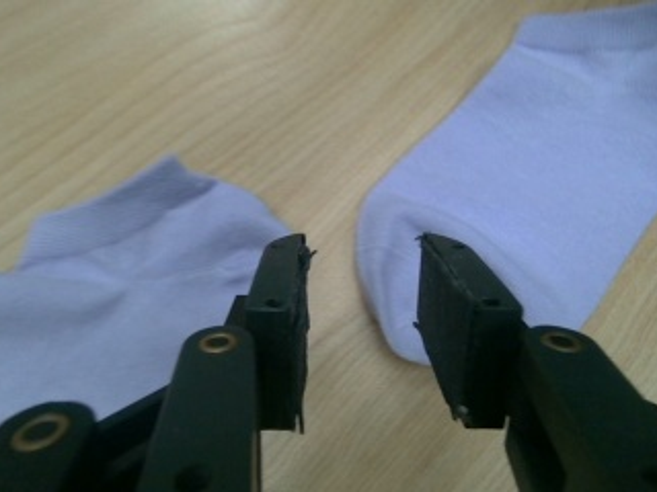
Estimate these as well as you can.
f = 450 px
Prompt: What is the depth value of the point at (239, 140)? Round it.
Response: About 18 centimetres.

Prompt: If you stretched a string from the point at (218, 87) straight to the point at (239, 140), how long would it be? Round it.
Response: About 3 centimetres.

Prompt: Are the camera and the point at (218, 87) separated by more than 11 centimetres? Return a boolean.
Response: True

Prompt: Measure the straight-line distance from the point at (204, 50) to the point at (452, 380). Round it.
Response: About 18 centimetres.

